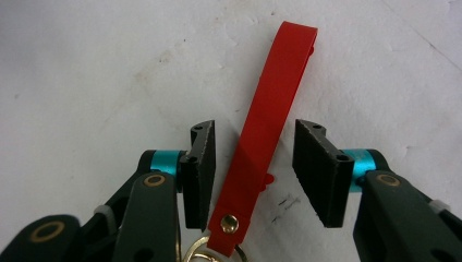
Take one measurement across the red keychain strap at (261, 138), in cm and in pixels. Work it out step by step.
True size ≈ 1.6 cm
Edge pixels: (242, 132), (276, 144)
Size in pixels = √((276 - 242)² + (144 - 132)²) = 36 px
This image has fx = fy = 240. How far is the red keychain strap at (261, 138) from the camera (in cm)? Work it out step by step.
Distance from the camera = focal length × true size / size in pixels = 240 × 1.6 / 36 = 10.7 cm
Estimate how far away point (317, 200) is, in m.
0.075
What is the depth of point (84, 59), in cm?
13.2
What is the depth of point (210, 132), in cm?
8.9
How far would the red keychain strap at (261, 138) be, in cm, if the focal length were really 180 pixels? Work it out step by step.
Distance from the camera = focal length × true size / size in pixels = 180 × 1.6 / 36 = 8.0 cm
